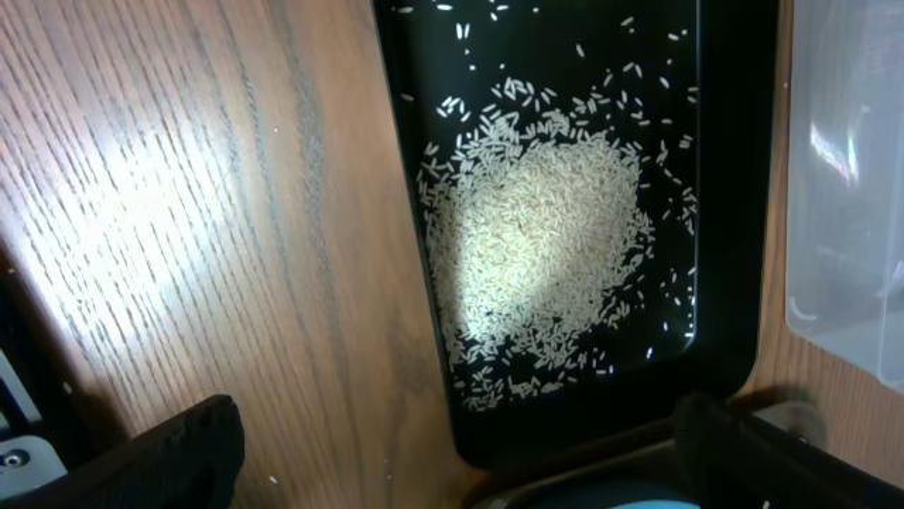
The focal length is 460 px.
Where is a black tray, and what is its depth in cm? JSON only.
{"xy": [519, 431], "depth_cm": 28.4}
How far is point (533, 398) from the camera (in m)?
0.291
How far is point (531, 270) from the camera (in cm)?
26.4
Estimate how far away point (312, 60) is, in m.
0.211
